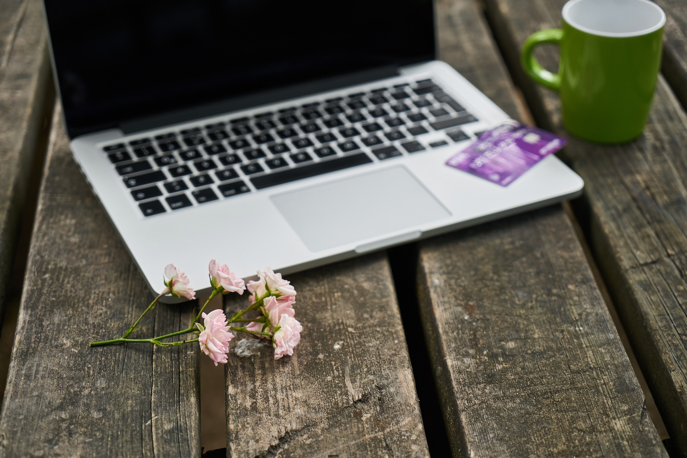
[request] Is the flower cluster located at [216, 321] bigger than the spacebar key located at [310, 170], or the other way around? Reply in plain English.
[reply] The flower cluster is larger.
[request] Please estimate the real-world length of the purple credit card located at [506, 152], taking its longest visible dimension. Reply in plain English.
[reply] I'd say 8.5 centimetres.
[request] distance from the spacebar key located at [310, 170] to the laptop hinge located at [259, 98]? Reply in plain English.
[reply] About 10.0 centimetres, straight-line.
